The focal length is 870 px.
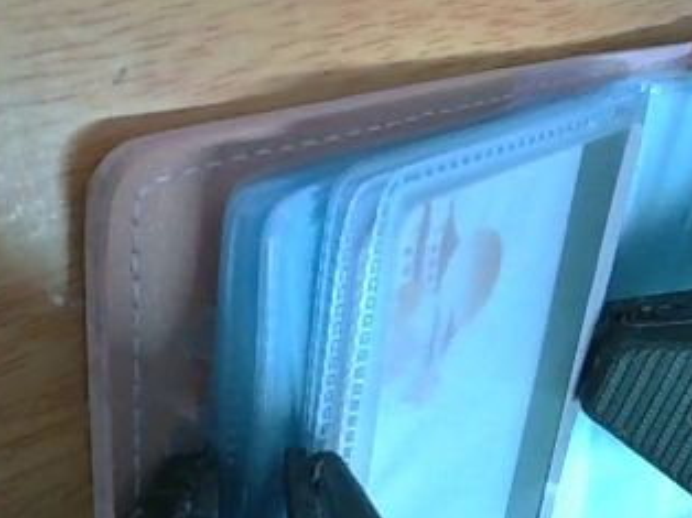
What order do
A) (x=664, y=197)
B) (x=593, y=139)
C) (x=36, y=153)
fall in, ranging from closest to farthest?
(x=36, y=153) < (x=593, y=139) < (x=664, y=197)

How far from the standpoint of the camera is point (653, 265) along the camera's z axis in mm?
150

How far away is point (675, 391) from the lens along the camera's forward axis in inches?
5.21

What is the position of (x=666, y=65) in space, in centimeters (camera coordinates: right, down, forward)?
(4.9, -3.0, 13.7)

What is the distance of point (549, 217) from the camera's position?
0.113 m

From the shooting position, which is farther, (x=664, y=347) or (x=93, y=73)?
(x=664, y=347)

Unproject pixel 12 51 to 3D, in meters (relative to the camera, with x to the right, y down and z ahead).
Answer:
(-0.027, -0.017, 0.066)

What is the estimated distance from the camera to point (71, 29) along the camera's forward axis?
6.8 centimetres

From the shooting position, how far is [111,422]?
3.30 inches

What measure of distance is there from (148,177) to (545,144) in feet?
0.171

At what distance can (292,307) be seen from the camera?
0.277 ft

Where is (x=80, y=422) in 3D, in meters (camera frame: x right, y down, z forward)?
(-0.027, 0.016, 0.086)

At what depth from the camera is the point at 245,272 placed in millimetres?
81

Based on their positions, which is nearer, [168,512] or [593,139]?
[168,512]

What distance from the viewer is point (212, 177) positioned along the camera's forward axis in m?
0.080

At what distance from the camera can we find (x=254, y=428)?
0.088 meters

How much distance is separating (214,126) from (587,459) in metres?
0.099

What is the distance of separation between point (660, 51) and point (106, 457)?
101 millimetres

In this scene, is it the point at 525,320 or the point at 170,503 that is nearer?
the point at 170,503

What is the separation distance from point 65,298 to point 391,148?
37 mm

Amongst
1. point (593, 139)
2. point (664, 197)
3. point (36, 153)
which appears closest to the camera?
point (36, 153)
